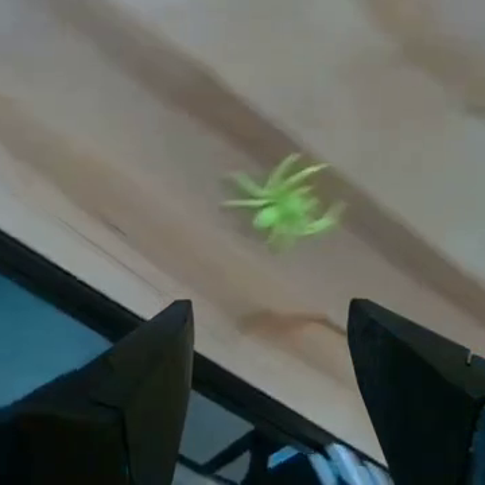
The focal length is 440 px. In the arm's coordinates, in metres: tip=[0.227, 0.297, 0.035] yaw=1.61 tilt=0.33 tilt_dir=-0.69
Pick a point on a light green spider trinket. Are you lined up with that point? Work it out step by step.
Light green spider trinket: at (284, 204)
Spot straight below the gripper: (298, 228)
Error right in the image ≈ -0.006 m
Error up in the image ≈ 0.008 m
Image right, in the arm's axes = (cos(yaw), sin(yaw)) = (cos(1.61), sin(1.61)) = (-0.039, 0.999)
Image up, in the arm's axes = (-sin(yaw), cos(yaw)) = (-0.999, -0.039)
Move = error right · image right + error up · image up = -0.006 · (-0.039, 0.999) + 0.008 · (-0.999, -0.039) = (-0.008, -0.006) m
Target = tip + move = (0.227, 0.297) + (-0.008, -0.006) = (0.219, 0.291) m
Length of the move = √((-0.008)² + (-0.006)²) = 0.010 m
Lined up (within 0.02 m)? 0.010 < 0.02, so yes
